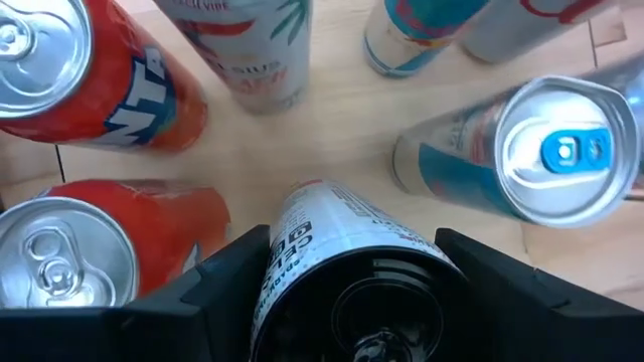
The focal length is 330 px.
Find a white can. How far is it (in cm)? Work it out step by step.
Location: (345, 252)
Edges: (268, 271), (457, 268)
Size in the image = √((457 - 268)² + (271 - 268)²) = 189 px
Physical size ≈ 4.7 cm
Depth = focal length × physical size / size in the image = 330 × 4.7 / 189 = 8.2 cm
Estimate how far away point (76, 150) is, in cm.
23.8
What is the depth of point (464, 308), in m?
0.08
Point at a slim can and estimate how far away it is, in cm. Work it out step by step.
Location: (526, 157)
Edges: (502, 214), (535, 79)
Size in the image = √((535 - 502)² + (214 - 79)²) = 139 px
Physical size ≈ 4.8 cm
Depth = focal length × physical size / size in the image = 330 × 4.8 / 139 = 11.4 cm
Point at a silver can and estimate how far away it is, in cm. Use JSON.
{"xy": [61, 270], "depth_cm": 11.2}
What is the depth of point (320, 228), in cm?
9.4
